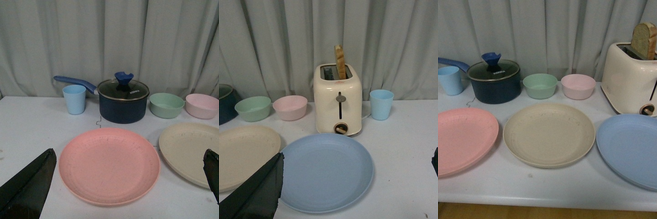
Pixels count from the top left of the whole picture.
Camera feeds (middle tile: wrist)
Relative to where the gripper currently aims, the blue plate at pixel (327, 171) lies 3 cm to the left and 26 cm down.
The forward distance from the fingertips along the tool axis to the blue plate at pixel (327, 171) is 22 cm.
